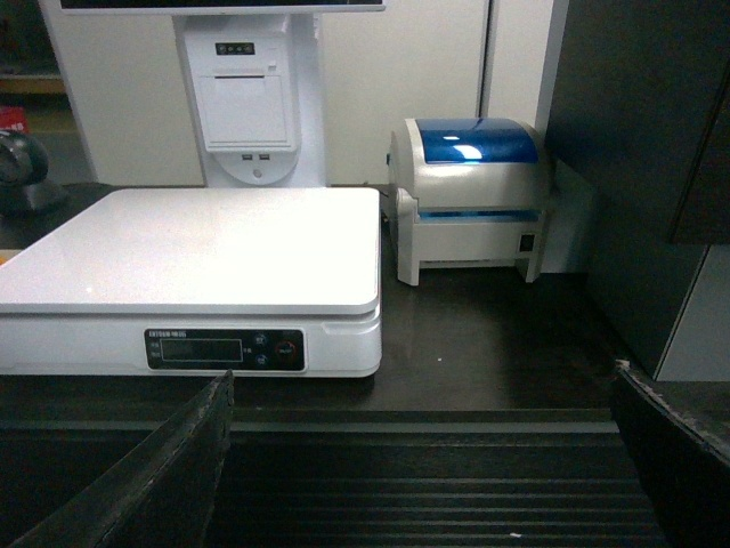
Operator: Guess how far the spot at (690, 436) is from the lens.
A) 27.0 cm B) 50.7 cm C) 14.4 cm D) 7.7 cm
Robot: D) 7.7 cm
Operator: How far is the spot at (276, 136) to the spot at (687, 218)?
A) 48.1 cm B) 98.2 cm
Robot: A) 48.1 cm
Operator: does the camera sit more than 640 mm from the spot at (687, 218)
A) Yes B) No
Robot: B) No
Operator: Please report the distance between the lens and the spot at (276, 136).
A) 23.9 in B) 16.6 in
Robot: A) 23.9 in
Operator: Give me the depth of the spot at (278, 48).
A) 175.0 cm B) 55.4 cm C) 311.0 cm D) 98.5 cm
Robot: B) 55.4 cm
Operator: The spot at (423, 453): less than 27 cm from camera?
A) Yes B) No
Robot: B) No
